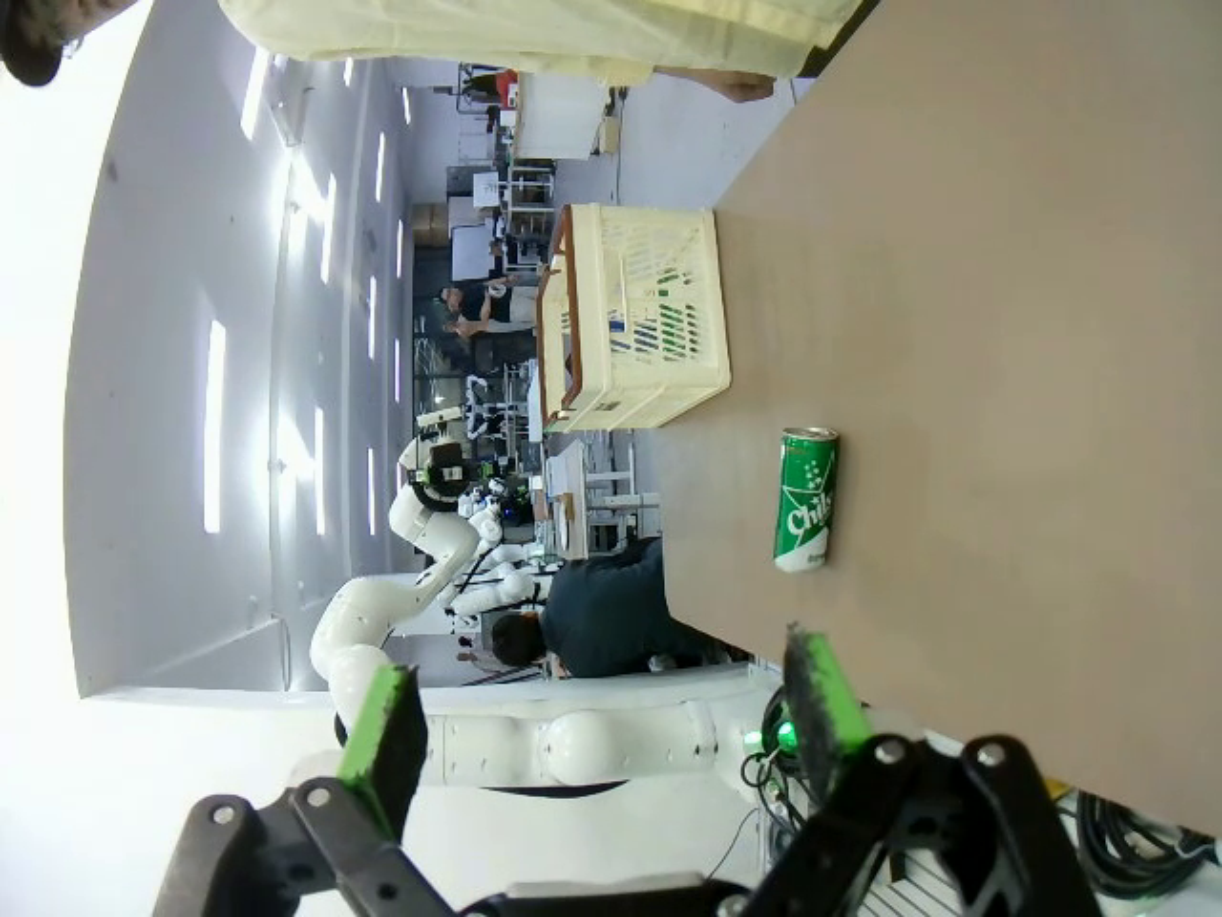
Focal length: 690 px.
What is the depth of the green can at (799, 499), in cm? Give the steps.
Physical size ≈ 4.9 cm
Edges: (779, 498), (831, 502)
Size in the image = √((831 - 779)² + (502 - 498)²) = 52 px
Distance = focal length × physical size / size in the image = 690 × 4.9 / 52 = 65.0 cm
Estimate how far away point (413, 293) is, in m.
5.168
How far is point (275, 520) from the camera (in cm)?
361.6
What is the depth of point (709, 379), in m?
0.870
